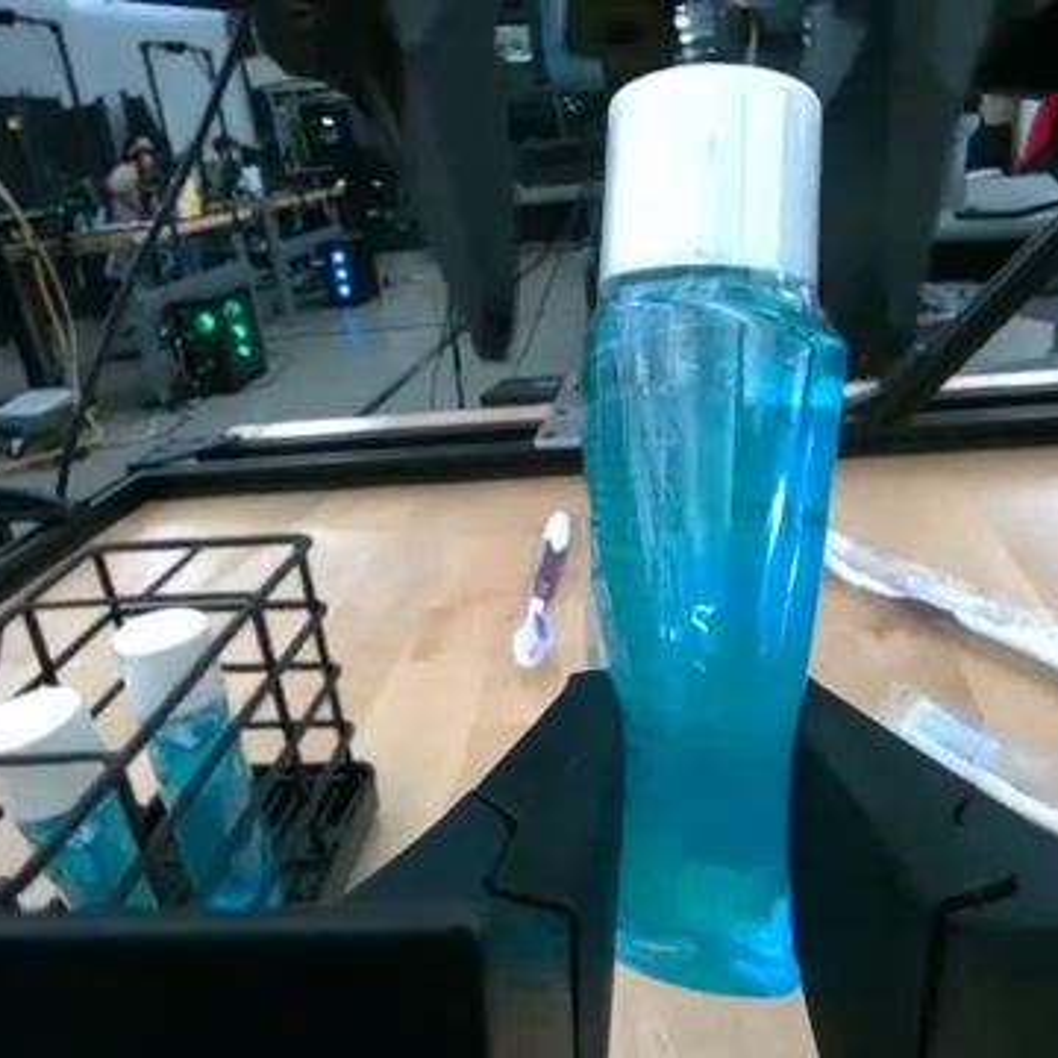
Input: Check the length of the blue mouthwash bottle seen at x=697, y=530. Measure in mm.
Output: Best guess, 90 millimeters.
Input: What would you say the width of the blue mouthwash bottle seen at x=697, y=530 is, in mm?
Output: Probably around 23 millimeters.
